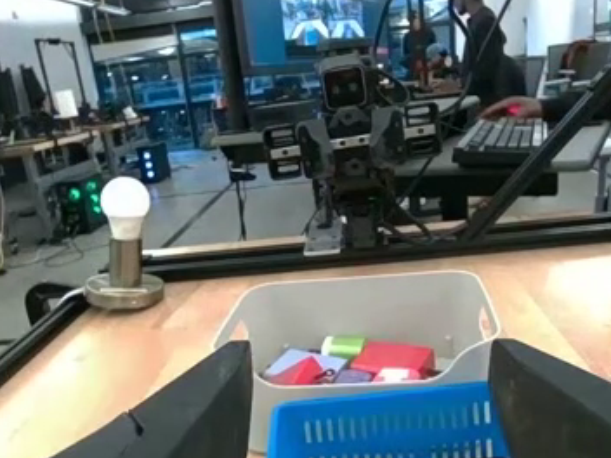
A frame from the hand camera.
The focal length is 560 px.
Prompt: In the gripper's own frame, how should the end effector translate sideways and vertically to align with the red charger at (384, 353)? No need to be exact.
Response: 4 cm right; 17 cm down.

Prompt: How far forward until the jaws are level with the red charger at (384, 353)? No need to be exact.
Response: 30 cm.

